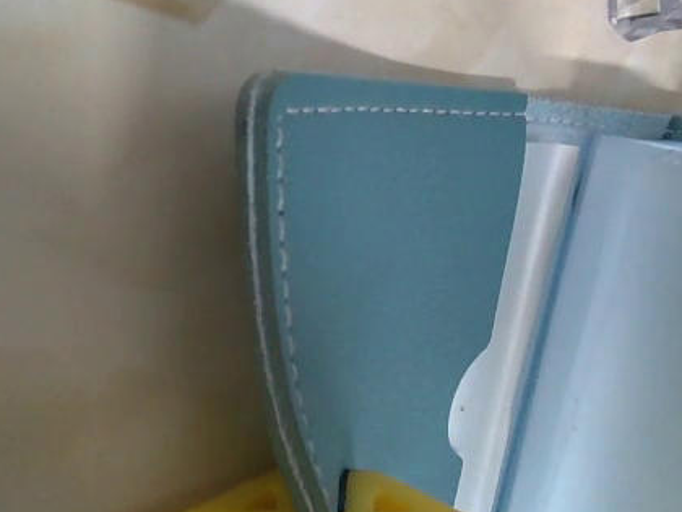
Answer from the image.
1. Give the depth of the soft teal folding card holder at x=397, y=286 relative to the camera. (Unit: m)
The camera is 0.089 meters from the soft teal folding card holder at x=397, y=286.
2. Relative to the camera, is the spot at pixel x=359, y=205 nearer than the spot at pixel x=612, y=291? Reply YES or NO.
YES
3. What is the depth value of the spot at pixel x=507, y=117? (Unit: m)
The depth is 0.096 meters.
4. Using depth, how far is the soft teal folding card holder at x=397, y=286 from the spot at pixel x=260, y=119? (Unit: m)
Roughly 0.034 meters.
